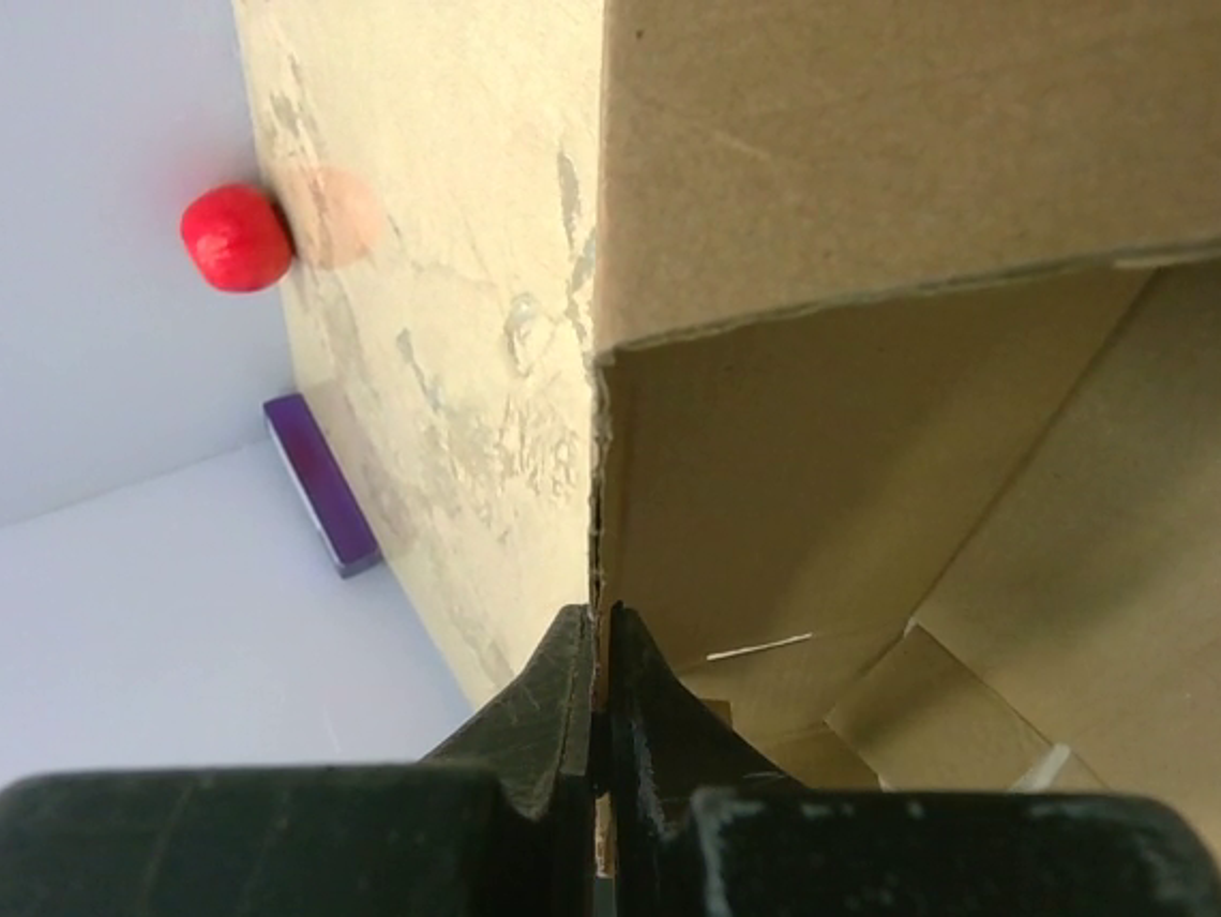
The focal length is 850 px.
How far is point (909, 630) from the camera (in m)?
0.235
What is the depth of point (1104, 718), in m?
0.195
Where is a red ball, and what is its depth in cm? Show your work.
Position in the image: (236, 236)
Edges: (195, 260), (279, 218)
Apparent size = sqrt((279 - 195)^2 + (260 - 218)^2) = 94 px
True size ≈ 6.8 cm
Distance from the camera = focal length * true size / apparent size = 850 * 6.8 / 94 = 61.5 cm
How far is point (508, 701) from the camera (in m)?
0.100
